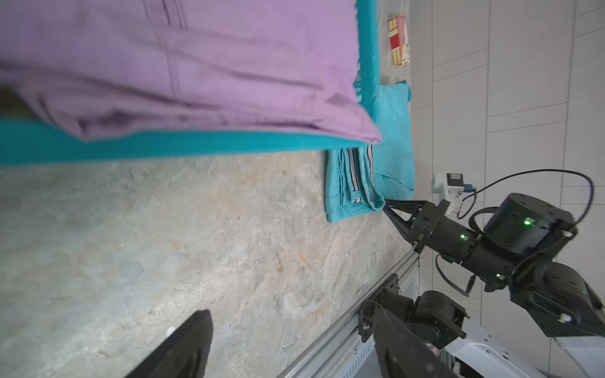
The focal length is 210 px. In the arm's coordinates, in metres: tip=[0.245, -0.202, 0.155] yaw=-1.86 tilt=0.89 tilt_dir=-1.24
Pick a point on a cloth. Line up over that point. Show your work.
Cloth: pixel (368, 174)
Where the gripper would land: (185, 248)
Offset right in the picture ≈ 0.302 m
Offset up in the picture ≈ 0.079 m
Picture right, in the arm's axes = (cos(yaw), sin(yaw)) = (cos(-1.86), sin(-1.86)) = (-0.285, -0.958)
Picture up, in the arm's axes = (-sin(yaw), cos(yaw)) = (0.958, -0.285)
Move = offset right × picture right + offset up × picture up = 0.302 × (-0.285, -0.958) + 0.079 × (0.958, -0.285) = (-0.010, -0.312) m
Target = tip + move = (0.245, -0.202) + (-0.010, -0.312) = (0.235, -0.514) m
Distance to move = √((-0.010)² + (-0.312)²) = 0.312 m
Lined up already (within 0.02 m)? 0.312 ≥ 0.02, so no
